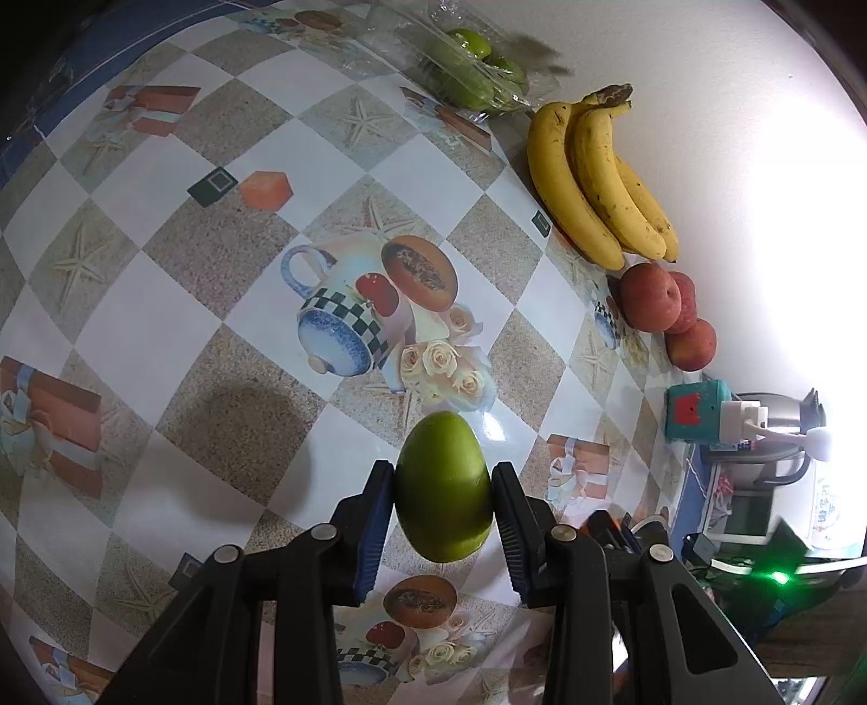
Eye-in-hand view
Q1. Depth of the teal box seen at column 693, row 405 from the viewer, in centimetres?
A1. The camera is 32.4 centimetres from the teal box seen at column 693, row 405.

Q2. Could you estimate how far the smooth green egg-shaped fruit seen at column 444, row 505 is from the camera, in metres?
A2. Depth: 0.099 metres.

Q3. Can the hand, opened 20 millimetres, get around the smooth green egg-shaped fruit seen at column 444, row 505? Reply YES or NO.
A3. NO.

